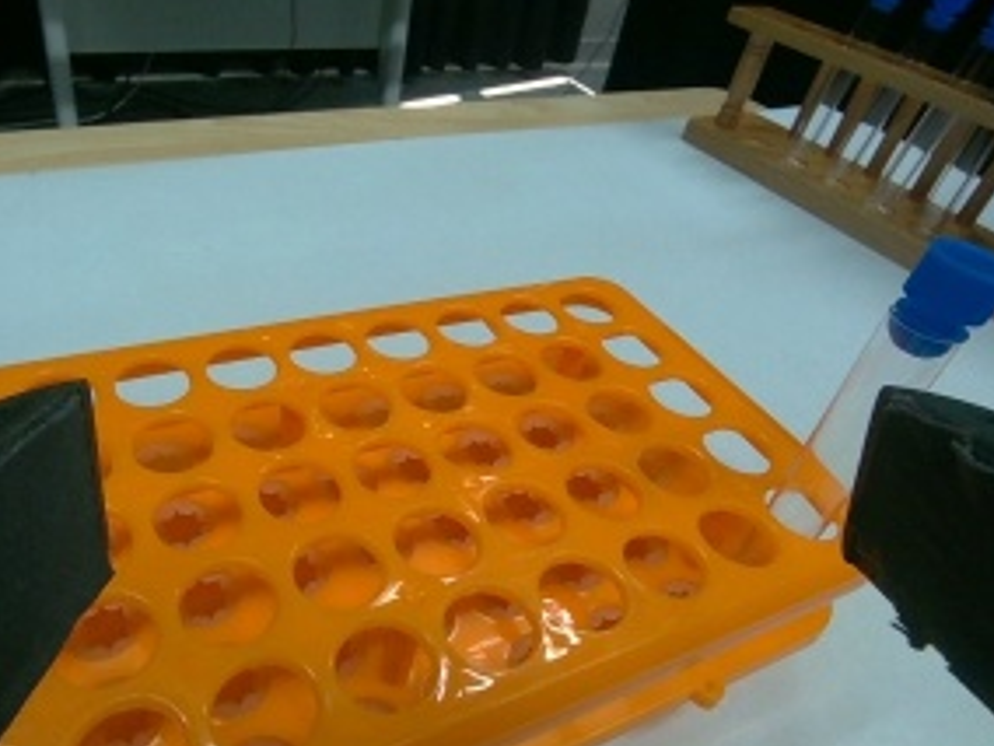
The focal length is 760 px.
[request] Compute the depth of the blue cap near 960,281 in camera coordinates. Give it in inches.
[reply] 5.5 inches
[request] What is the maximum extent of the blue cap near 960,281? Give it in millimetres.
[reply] 22 millimetres
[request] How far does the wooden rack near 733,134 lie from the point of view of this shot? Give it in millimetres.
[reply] 494 millimetres
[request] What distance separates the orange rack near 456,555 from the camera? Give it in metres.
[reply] 0.166 metres
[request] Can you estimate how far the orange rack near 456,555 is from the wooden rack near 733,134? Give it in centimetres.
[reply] 43.4 centimetres
